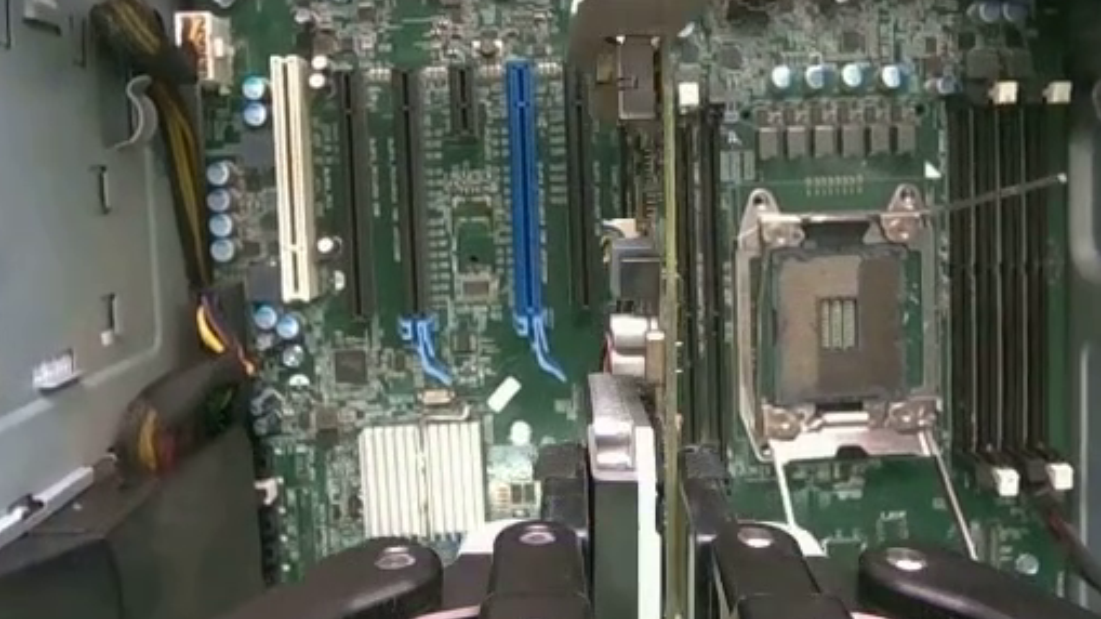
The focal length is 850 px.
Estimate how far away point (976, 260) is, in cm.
32.1
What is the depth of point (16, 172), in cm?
20.9
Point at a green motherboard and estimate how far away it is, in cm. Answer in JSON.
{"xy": [463, 226], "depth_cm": 31.2}
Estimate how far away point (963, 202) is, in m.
0.318
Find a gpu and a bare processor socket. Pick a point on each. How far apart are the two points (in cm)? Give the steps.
Gpu: pixel (624, 514), depth: about 12.9 cm
Bare processor socket: pixel (836, 323), depth: about 32.0 cm
Gap in the image plane: about 9.0 cm
Depth gap = 32.0 - 12.9 = 19.1 cm
Straight-line distance = sqrt(gap in the image plane^2 + depth gap^2) = sqrt(9.0^2 + 19.1^2) = 21.1 cm
